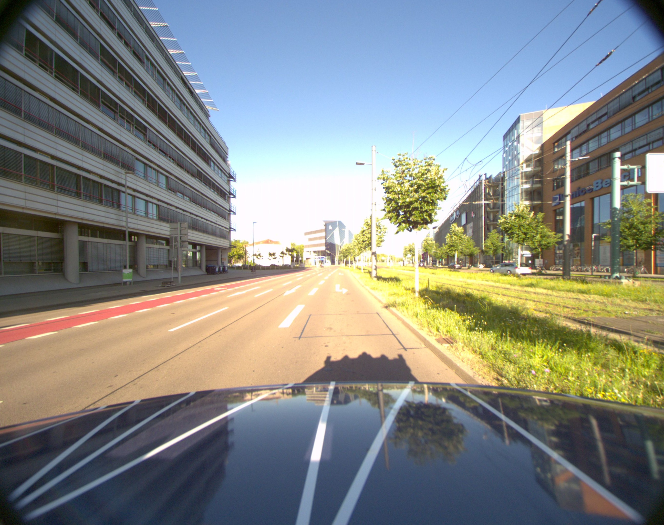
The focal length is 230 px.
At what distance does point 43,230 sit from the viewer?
541 inches

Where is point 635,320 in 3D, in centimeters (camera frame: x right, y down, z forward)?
(897, 165, 692)

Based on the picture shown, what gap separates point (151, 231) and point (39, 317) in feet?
47.0

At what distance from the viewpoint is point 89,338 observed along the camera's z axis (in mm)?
5872

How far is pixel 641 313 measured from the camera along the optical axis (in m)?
7.81

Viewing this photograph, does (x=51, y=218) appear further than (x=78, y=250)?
No

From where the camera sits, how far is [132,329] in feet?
21.6

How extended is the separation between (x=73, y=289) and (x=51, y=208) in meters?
4.91

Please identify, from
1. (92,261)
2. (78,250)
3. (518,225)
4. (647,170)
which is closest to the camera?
(647,170)

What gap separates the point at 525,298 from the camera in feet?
36.2

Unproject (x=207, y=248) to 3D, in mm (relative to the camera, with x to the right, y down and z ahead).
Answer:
(-21725, -2952, 40135)

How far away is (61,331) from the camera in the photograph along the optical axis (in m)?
6.64

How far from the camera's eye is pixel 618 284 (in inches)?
500

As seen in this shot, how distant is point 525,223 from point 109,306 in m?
27.9

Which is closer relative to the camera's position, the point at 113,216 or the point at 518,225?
the point at 113,216

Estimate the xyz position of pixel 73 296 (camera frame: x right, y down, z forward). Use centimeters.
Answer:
(-1436, 176, 1289)

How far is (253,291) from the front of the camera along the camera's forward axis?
48.9 ft

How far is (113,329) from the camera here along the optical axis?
6.67 meters

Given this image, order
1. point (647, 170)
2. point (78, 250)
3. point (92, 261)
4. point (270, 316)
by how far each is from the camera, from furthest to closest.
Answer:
point (92, 261) → point (78, 250) → point (647, 170) → point (270, 316)

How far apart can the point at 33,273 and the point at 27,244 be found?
1695 millimetres

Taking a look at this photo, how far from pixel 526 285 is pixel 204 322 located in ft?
61.2

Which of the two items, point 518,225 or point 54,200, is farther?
point 518,225

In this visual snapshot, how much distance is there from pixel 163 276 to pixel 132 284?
17.7 feet
